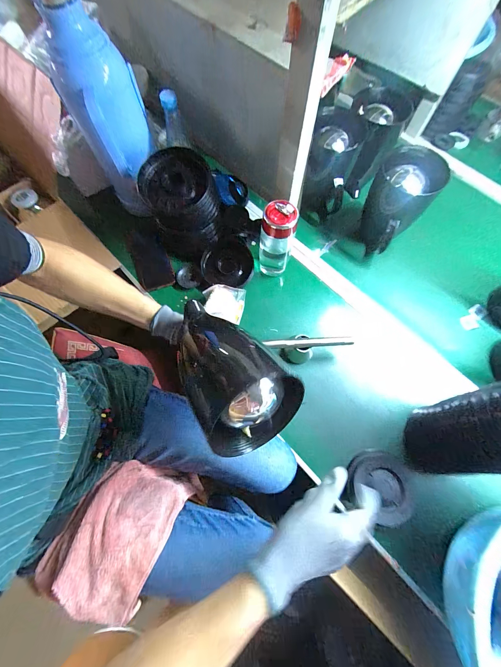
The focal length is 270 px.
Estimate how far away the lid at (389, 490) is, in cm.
47.8
